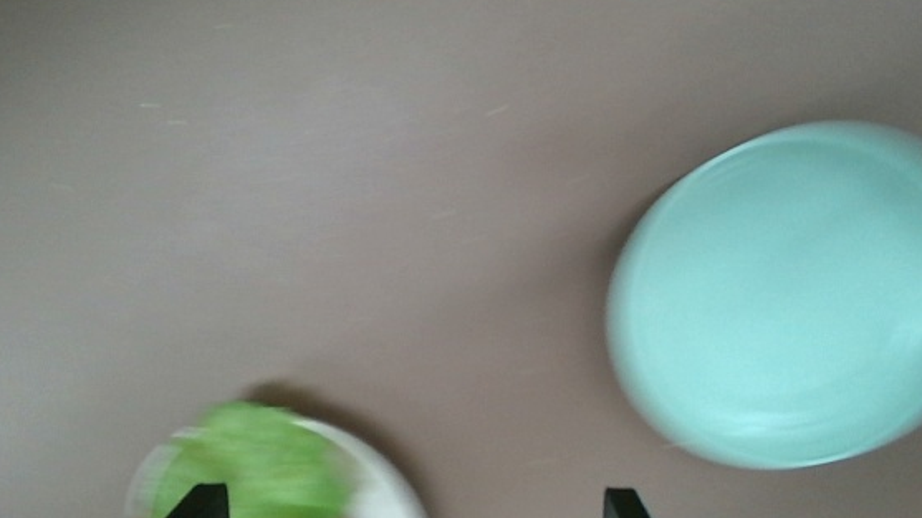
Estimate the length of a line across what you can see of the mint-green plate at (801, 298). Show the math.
Actual size ≈ 19.9 cm
Opposite edges: (799, 126), (799, 465)
Size in pixels = 465 - 126 = 339 px
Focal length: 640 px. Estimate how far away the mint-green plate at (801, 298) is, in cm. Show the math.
Depth = focal length * actual size / size in pixels = 640 * 19.9 / 339 = 37.6 cm
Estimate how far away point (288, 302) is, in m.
0.416
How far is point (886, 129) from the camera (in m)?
0.351
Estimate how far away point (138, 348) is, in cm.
43.5
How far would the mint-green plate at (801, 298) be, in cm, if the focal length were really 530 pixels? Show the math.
Depth = focal length * actual size / size in pixels = 530 * 19.9 / 339 = 31.1 cm
